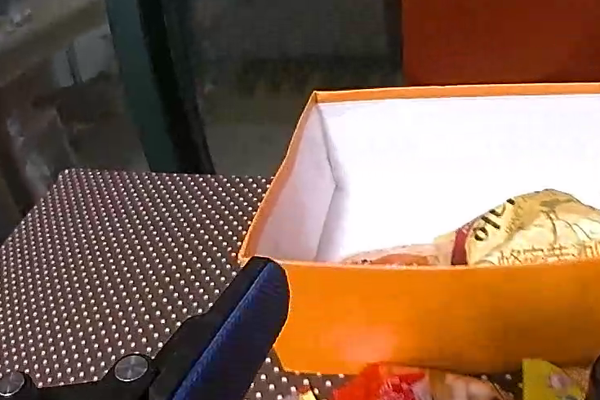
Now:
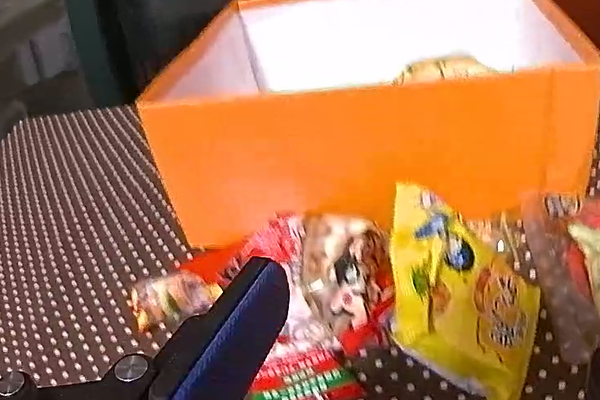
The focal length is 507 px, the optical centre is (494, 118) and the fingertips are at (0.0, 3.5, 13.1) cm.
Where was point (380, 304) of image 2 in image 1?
out of view
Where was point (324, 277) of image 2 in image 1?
out of view
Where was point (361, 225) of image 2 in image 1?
[483, 390]
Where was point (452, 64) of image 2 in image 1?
[557, 210]
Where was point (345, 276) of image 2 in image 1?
out of view
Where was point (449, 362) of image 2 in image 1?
out of view
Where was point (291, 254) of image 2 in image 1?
out of view
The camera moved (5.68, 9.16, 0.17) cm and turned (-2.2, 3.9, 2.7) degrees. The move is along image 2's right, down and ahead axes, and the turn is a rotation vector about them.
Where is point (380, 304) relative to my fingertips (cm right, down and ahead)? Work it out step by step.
Match in image 1: out of view, so can't triangulate
Depth by eye ≈ 23.5 cm
Right of the camera ≈ -5.6 cm
Down from the camera ≈ 9.2 cm
From the fingertips = (right, down, depth) - fingertips = (-5.6, 9.2, 23.5) - (0.0, 3.5, 13.1) = (-5.6, 5.7, 10.4) cm
Would closing now pinch that exact spot? no
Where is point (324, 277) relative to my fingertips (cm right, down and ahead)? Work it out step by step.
Match in image 1: out of view, so can't triangulate
Depth by eye ≈ 23.9 cm
Right of the camera ≈ -8.6 cm
Down from the camera ≈ 8.1 cm
From the fingertips = (right, down, depth) - fingertips = (-8.6, 8.1, 23.9) - (0.0, 3.5, 13.1) = (-8.6, 4.6, 10.8) cm
Would closing now pinch that exact spot? no
